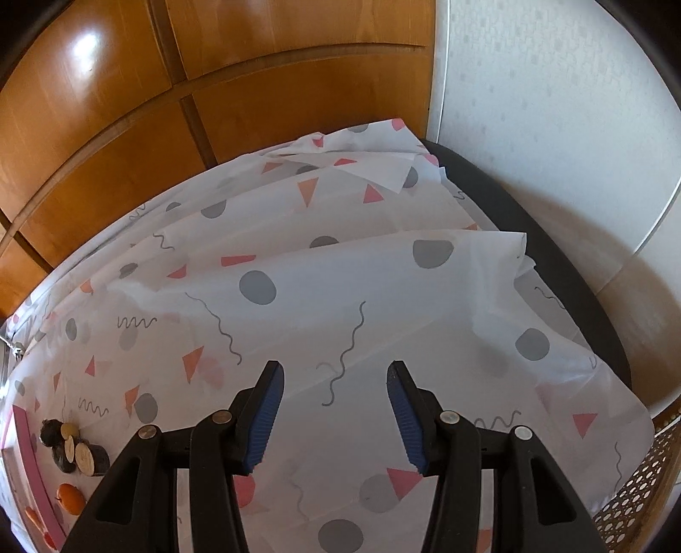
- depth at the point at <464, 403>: 16.7 cm
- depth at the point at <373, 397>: 17.6 cm
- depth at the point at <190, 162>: 29.8 cm
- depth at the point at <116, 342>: 21.6 cm
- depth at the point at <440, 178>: 29.3 cm
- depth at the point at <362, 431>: 16.6 cm
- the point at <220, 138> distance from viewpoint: 29.2 cm
